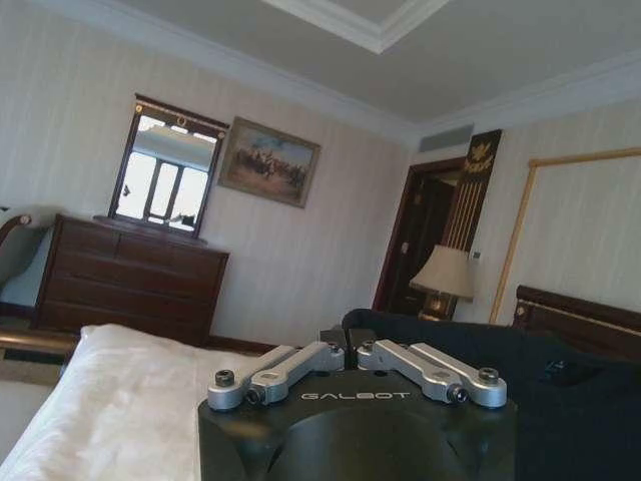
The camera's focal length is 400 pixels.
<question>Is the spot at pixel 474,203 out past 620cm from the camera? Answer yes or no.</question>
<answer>No.</answer>
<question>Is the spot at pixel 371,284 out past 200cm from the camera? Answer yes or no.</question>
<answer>Yes.</answer>
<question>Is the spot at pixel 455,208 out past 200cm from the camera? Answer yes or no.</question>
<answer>Yes.</answer>
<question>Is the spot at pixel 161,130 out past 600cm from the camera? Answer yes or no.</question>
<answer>No.</answer>
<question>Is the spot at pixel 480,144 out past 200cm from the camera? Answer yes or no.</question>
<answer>Yes.</answer>
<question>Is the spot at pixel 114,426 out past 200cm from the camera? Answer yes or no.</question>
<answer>No.</answer>
